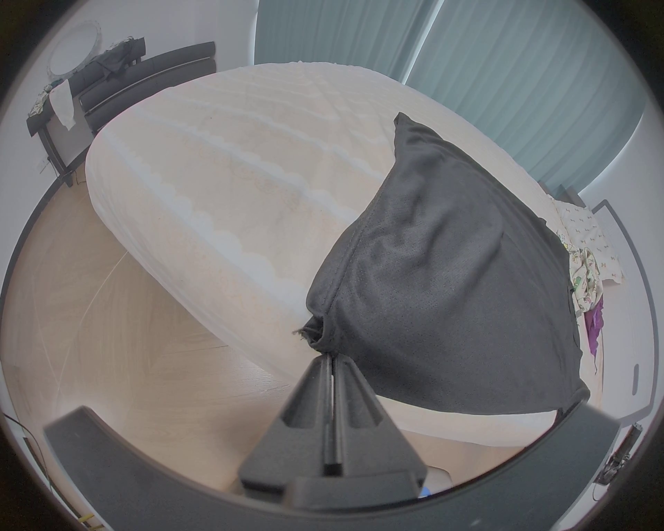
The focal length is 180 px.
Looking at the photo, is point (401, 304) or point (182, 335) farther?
point (182, 335)

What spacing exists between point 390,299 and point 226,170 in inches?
6.62

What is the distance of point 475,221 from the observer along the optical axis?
0.554ft

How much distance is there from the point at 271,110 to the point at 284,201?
7.62 inches

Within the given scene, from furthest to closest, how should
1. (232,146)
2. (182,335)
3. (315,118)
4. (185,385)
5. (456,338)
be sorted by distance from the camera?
(182,335) → (185,385) → (315,118) → (232,146) → (456,338)

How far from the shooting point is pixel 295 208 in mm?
131

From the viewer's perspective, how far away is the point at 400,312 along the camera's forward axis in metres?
0.106

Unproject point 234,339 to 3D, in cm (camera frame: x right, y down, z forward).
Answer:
(-7.7, 5.9, 12.7)

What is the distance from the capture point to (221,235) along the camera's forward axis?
0.111 m

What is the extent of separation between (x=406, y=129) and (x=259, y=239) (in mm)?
301

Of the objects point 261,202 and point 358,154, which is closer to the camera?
point 261,202

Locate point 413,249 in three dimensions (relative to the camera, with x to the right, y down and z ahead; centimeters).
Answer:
(6.1, -1.2, 12.5)

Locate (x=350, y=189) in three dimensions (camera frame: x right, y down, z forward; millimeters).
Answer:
(18, -68, 154)

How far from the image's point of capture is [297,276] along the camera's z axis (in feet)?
0.361

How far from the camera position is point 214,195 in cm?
12.1

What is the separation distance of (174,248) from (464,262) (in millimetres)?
236

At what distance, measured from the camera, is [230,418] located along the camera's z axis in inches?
13.60

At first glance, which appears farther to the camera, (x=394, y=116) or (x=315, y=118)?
(x=394, y=116)

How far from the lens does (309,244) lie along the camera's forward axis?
4.74 inches

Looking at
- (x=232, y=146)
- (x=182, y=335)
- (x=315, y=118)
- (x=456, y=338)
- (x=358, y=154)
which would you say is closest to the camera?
(x=456, y=338)

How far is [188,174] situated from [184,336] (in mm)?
495

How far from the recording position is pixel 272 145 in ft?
0.528

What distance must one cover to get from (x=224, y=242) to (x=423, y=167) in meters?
0.221
